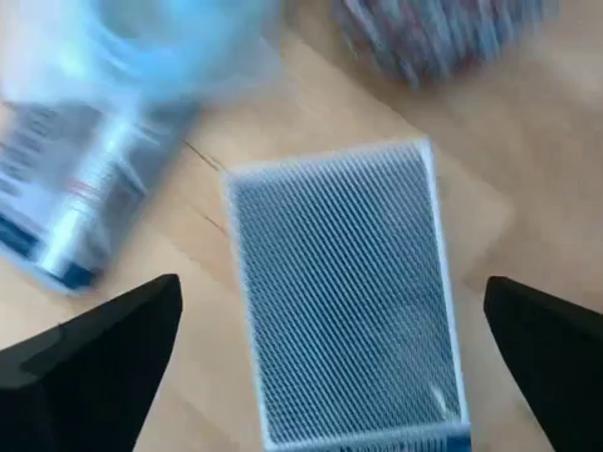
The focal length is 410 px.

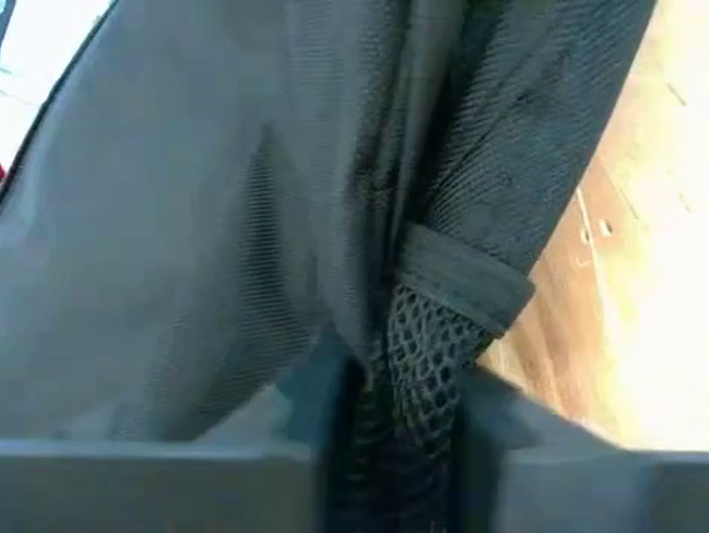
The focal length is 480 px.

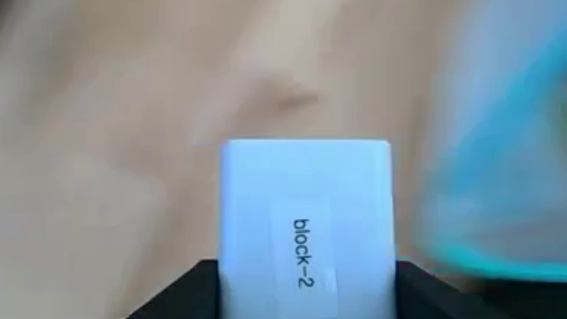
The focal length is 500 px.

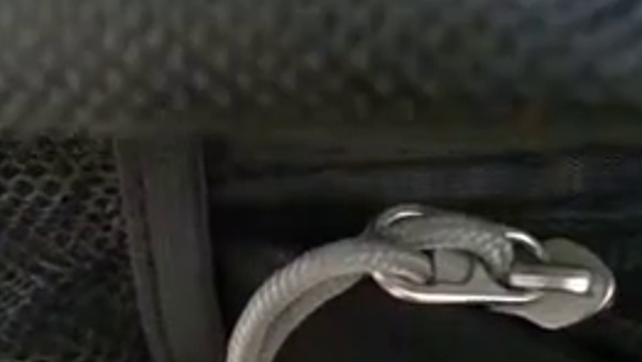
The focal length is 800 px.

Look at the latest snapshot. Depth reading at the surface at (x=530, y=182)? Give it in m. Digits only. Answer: 0.095
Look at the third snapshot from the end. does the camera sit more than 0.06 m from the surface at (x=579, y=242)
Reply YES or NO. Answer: YES
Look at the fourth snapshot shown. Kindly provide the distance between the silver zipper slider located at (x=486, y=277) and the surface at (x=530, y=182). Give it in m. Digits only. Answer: 0.013
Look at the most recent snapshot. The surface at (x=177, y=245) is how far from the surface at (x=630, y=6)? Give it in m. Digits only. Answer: 0.050
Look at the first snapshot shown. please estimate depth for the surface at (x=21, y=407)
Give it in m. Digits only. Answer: 0.052
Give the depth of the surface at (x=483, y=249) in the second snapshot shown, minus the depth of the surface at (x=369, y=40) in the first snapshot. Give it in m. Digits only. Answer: -0.056
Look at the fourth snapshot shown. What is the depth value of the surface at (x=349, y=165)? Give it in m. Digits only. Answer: 0.094
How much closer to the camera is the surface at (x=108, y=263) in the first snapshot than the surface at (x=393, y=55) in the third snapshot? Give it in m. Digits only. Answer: 0.101
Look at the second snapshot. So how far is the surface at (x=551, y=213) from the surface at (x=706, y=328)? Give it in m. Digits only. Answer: 0.053
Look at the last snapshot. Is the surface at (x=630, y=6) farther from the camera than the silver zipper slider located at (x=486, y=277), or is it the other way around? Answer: silver zipper slider located at (x=486, y=277)
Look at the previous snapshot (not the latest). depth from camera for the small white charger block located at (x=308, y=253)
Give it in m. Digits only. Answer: 0.096
